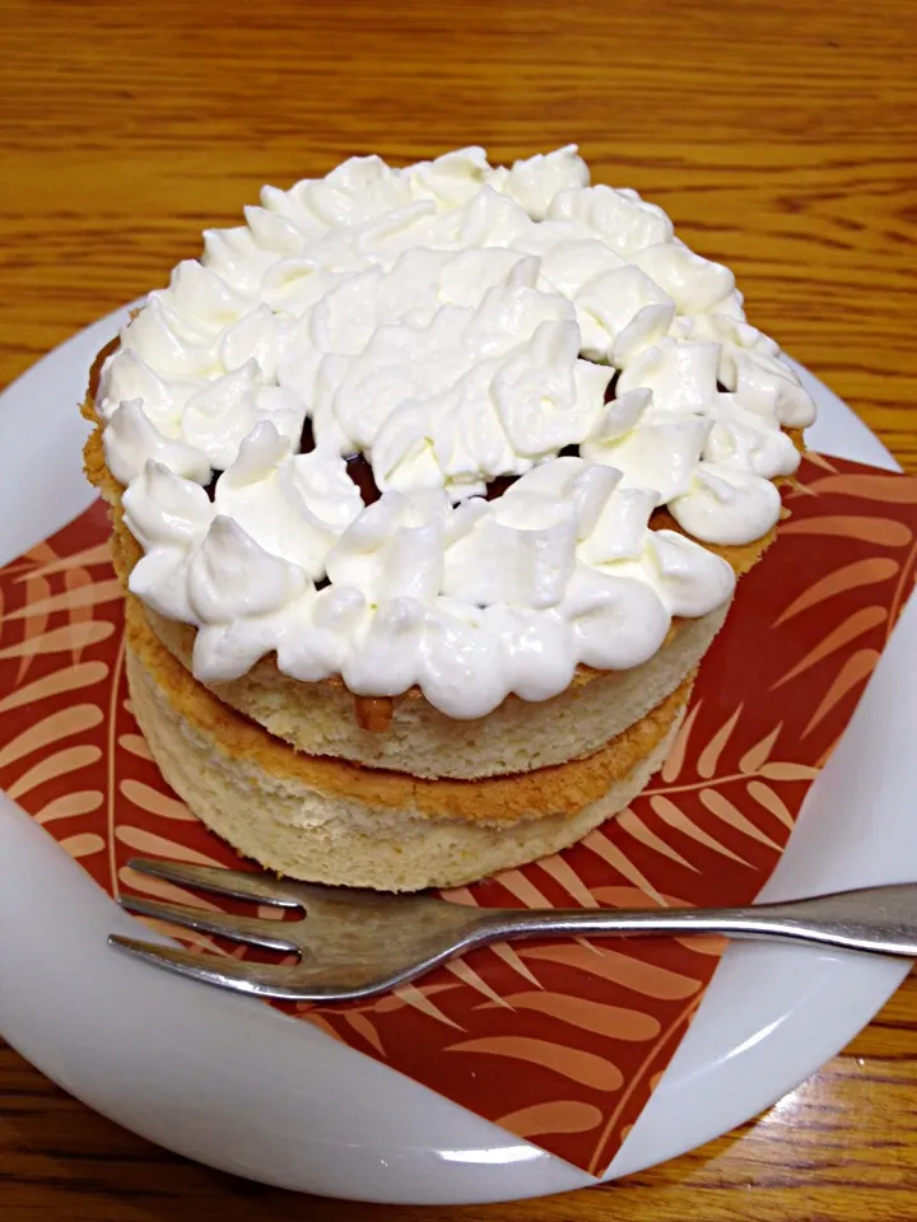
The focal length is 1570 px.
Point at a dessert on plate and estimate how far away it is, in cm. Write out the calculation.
Position in the image: (434, 508)
Edge pixels: (266, 864), (587, 172)
Apparent size = √((587 - 266)² + (864 - 172)²) = 763 px
True size ≈ 10.0 cm
Distance from the camera = focal length · true size / apparent size = 1570 · 10.0 / 763 = 20.6 cm
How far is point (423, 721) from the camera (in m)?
0.194
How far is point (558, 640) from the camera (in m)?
0.188
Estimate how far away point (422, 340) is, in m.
0.212
